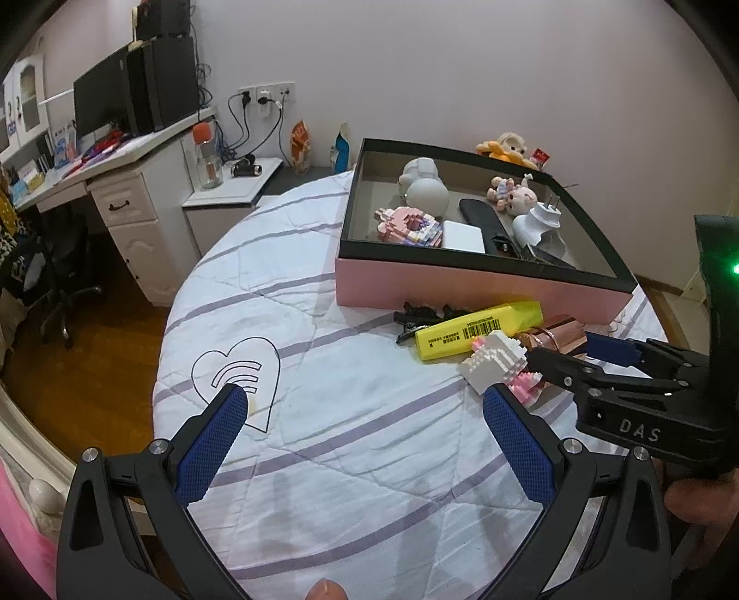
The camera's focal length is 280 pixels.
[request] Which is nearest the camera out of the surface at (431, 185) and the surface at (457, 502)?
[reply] the surface at (457, 502)
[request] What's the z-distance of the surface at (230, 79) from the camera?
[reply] 81.3 centimetres
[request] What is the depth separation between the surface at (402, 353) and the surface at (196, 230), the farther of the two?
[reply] 75.7 centimetres
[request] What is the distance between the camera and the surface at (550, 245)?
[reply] 25.6 centimetres
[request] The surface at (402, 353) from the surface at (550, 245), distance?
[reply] 21.1 centimetres
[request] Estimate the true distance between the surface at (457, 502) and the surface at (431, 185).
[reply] 27.8 centimetres
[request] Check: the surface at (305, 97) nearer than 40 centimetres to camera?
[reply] no
